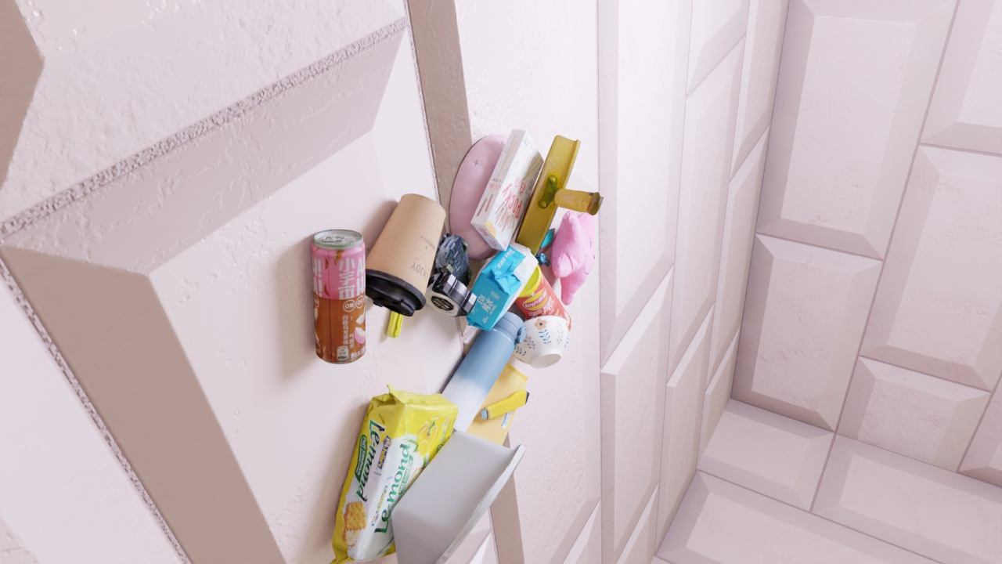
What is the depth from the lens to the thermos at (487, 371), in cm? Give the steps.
Edge pixels: (520, 317), (453, 428)
Actual span across the line of sight ≈ 20.5 cm
Apparent span = √((520 − 453)² + (428 − 317)²) = 130 px
Focal length ≈ 720 px
Distance from the camera = focal length × actual span / apparent span = 720 × 20.5 / 130 = 113.5 cm
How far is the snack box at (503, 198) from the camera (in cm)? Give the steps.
Edge pixels: (530, 138), (487, 243)
Actual span across the line of sight ≈ 16.3 cm
Apparent span = √((530 − 487)² + (243 − 138)²) = 113 px
Distance from the camera = focal length × actual span / apparent span = 720 × 16.3 / 113 = 103.9 cm
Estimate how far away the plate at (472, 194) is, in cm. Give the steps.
Edge pixels: (486, 135), (471, 260)
Actual span across the line of sight ≈ 18.9 cm
Apparent span = √((486 − 471)² + (260 − 135)²) = 126 px
Distance from the camera = focal length × actual span / apparent span = 720 × 18.9 / 126 = 108.0 cm
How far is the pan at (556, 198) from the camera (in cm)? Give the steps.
Edge pixels: (578, 140), (534, 255)
Actual span across the line of sight ≈ 17.7 cm
Apparent span = √((578 − 534)² + (255 − 140)²) = 123 px
Distance from the camera = focal length × actual span / apparent span = 720 × 17.7 / 123 = 103.6 cm
